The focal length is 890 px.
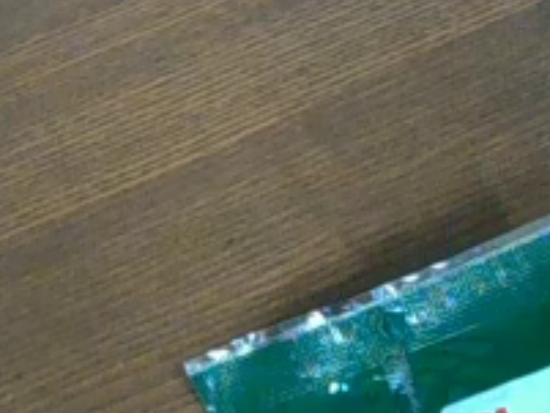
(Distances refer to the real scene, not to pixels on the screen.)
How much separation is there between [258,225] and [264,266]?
0.01 m

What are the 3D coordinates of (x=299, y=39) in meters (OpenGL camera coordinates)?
(0.010, 0.060, -0.331)

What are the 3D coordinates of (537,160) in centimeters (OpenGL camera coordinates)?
(9.3, 1.7, -30.6)

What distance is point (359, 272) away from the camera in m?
0.31

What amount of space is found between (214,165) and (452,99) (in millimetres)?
88

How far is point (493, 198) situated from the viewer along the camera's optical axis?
0.31 metres

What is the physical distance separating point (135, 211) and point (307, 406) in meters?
0.10

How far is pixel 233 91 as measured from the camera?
0.33m

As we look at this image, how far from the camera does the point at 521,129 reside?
0.31 m

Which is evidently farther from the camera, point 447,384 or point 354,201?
point 354,201

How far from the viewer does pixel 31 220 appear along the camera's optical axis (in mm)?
337

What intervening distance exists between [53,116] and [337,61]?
0.342 feet

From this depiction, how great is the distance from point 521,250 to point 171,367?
5.03 inches

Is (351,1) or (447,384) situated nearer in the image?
(447,384)

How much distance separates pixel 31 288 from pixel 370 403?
12.9 cm

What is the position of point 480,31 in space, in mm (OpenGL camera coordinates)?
(75, 64, -319)

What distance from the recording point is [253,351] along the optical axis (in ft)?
0.97

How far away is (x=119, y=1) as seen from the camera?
0.35m

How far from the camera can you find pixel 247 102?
330 mm

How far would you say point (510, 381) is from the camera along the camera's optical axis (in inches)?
10.43
